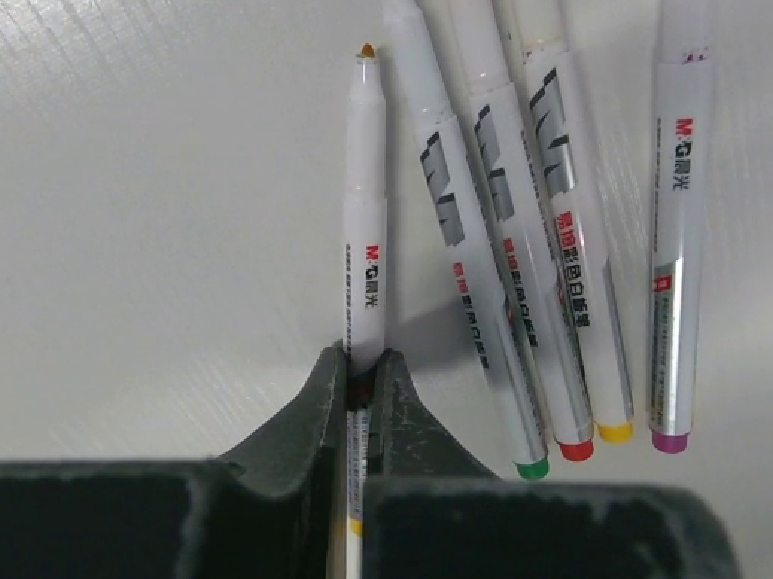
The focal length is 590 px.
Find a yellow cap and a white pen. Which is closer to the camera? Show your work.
Yellow cap: pixel (614, 435), depth ~ 15.1 cm
White pen: pixel (565, 139), depth ~ 12.0 cm
Comparison: 12.0 < 15.1
Answer: white pen
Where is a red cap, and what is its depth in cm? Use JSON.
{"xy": [575, 451], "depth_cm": 15.3}
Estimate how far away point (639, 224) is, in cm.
13.3
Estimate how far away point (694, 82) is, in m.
0.113
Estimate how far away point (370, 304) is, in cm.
13.3
